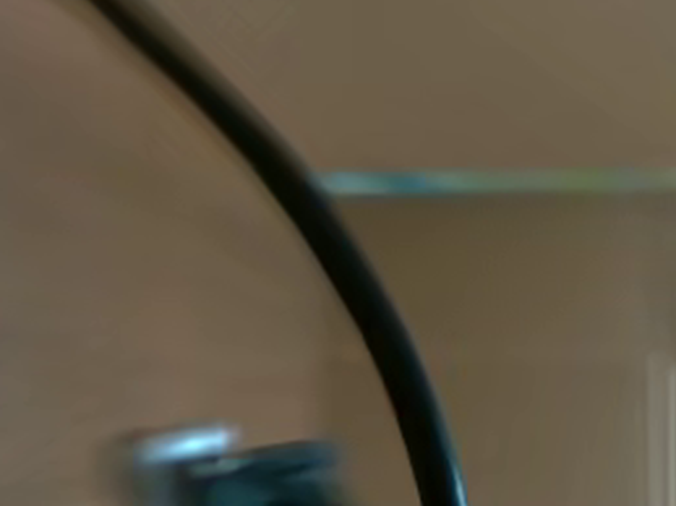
pixel <332, 147> z distance from camera: 100 centimetres
extra depth of pixel <238, 160> over pixel <56, 89>: 27 centimetres
Euclidean distance pixel <238, 160> to pixel <249, 269>: 11 centimetres
camera range to pixel <585, 176>: 103 centimetres
pixel <66, 144> observed depth: 64 centimetres
direct distance pixel <332, 147>–pixel <66, 144>: 41 centimetres
